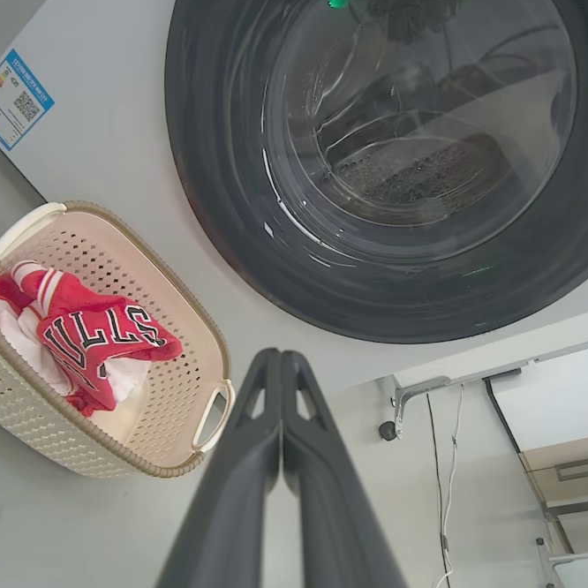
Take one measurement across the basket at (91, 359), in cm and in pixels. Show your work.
Real size ≈ 23.0 cm
Opposite edges: (25, 440), (166, 269)
Apparent size = √((166 − 25)² + (440 − 269)²) = 222 px
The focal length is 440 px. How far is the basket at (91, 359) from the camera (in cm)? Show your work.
Distance from the camera = focal length × real size ÷ apparent size = 440 × 23.0 ÷ 222 = 45.6 cm
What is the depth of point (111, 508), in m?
0.50
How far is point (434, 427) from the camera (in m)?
1.80
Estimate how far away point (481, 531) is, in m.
1.81
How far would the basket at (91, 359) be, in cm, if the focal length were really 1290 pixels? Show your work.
Distance from the camera = focal length × real size ÷ apparent size = 1290 × 23.0 ÷ 222 = 133.6 cm
